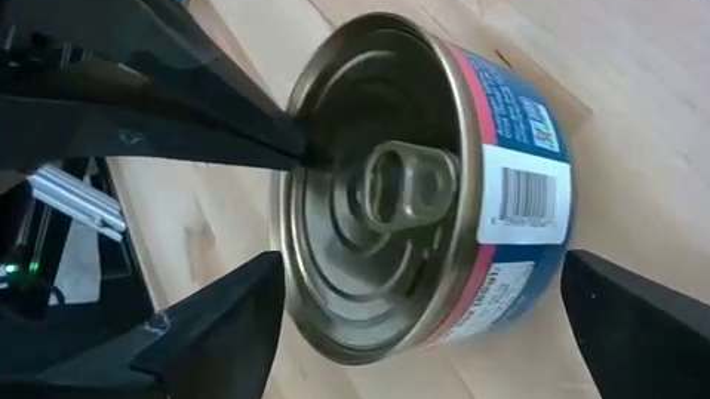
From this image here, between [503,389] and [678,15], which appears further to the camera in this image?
[503,389]

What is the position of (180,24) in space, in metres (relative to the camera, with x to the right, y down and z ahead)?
(-0.045, -0.045, 0.128)

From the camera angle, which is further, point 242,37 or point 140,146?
point 242,37

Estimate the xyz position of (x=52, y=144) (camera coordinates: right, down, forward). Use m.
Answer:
(-0.073, -0.013, 0.121)

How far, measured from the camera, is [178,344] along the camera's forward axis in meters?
0.07

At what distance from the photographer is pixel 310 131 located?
0.480ft

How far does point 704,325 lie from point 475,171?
4.6 centimetres

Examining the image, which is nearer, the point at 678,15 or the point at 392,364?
the point at 678,15

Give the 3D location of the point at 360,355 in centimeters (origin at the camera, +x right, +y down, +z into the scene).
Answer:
(0.2, 3.8, 11.8)

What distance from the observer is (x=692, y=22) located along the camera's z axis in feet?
0.35

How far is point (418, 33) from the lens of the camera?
0.11 metres

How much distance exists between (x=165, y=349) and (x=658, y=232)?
11.0 centimetres

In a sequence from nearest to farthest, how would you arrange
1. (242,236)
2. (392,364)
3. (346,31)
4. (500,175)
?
(500,175) < (346,31) < (392,364) < (242,236)

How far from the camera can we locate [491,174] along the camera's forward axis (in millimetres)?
97

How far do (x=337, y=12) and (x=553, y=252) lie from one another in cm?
13.9

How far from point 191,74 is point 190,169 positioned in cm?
18.4

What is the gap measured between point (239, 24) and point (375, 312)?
7.92 inches

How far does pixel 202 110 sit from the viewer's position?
13.8 centimetres

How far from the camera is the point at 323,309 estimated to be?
0.440 ft

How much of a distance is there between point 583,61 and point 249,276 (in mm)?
103

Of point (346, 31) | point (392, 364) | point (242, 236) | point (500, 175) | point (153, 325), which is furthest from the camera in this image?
point (242, 236)

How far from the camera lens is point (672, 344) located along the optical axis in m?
0.07

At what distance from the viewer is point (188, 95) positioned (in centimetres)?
12.8
